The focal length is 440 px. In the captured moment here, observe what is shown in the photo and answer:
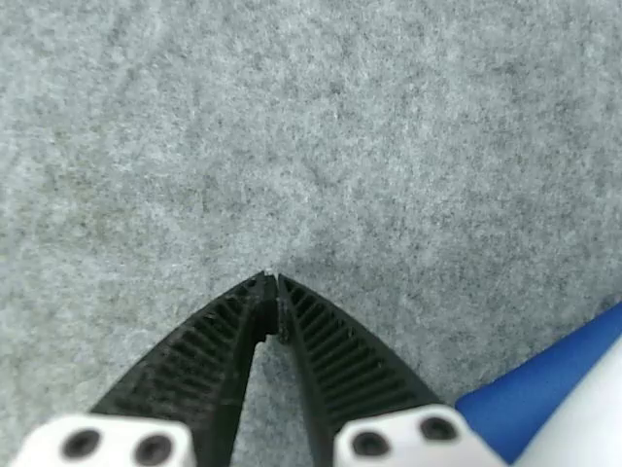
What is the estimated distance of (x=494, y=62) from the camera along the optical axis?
0.471ft

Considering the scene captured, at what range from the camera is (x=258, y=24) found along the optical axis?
0.139 m

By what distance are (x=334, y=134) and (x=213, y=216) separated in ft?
0.149

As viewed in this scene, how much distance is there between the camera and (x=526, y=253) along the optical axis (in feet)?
0.460

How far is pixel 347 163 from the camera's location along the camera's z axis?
13.8 centimetres

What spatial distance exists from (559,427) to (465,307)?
42 millimetres

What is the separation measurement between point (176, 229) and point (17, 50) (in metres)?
0.073

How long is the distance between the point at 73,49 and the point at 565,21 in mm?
157

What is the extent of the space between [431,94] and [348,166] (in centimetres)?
3.5

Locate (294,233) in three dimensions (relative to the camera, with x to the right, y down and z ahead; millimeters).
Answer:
(-3, 2, 136)

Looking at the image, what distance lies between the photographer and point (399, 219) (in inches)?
5.44

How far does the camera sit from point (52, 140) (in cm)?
13.3

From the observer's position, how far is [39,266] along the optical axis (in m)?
0.130

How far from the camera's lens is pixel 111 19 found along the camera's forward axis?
0.447 feet

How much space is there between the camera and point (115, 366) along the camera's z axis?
0.425ft

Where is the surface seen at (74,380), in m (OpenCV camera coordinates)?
(-0.067, 0.045, 0.129)

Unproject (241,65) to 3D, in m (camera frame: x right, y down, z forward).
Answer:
(-0.020, -0.050, 0.138)

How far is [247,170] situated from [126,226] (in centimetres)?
3.9
